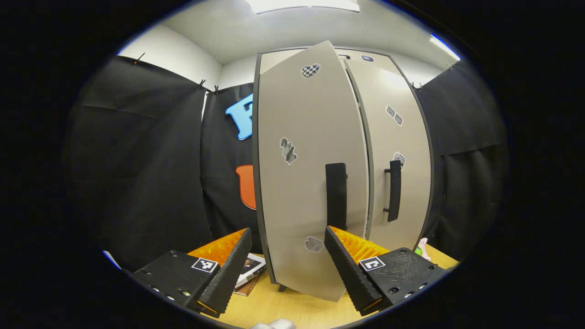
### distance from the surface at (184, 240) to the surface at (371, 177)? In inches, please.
around 37.8 inches

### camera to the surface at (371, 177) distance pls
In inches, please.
around 8.4 inches

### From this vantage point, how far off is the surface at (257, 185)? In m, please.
around 0.329 meters

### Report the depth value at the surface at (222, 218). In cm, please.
around 83.4 centimeters

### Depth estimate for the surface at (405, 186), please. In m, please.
around 0.223 meters

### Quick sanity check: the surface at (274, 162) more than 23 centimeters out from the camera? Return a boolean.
true

